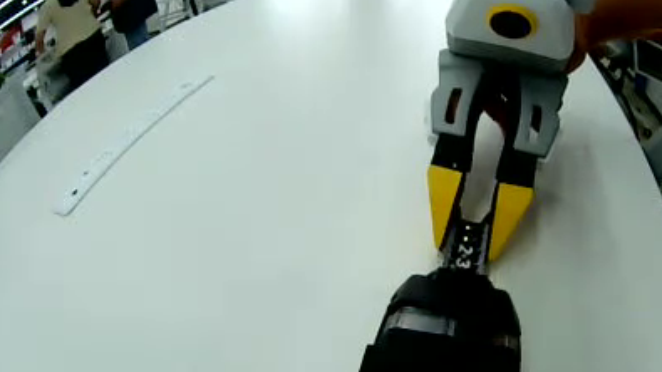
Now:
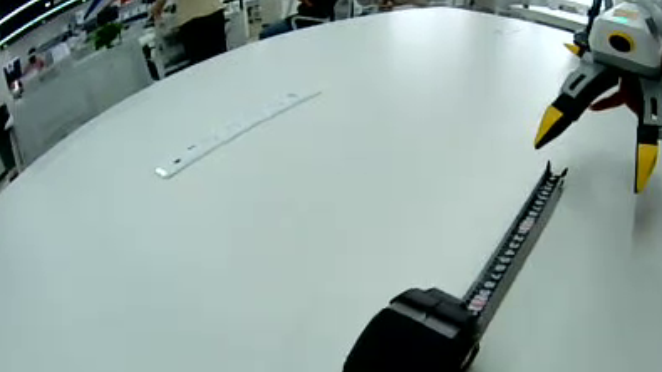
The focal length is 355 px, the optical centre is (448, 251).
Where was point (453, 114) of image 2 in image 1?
[361, 68]
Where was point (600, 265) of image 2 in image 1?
[568, 195]
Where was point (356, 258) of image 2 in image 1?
[296, 250]
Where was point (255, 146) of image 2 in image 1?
[151, 152]
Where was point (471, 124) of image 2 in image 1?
[384, 74]
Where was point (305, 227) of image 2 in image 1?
[226, 227]
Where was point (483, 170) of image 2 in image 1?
[411, 117]
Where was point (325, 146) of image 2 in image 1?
[228, 131]
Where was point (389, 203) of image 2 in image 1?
[316, 175]
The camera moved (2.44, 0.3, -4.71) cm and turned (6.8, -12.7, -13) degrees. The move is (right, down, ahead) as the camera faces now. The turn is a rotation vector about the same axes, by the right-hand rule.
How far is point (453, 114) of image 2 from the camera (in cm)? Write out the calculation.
Match in image 1: (361, 68)
Lens distortion: too large to triangulate
Depth by eye ≈ 48.7 cm
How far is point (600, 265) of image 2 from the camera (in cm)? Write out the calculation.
Match in image 1: (568, 195)
Lens distortion: too large to triangulate
Depth by eye ≈ 29.6 cm
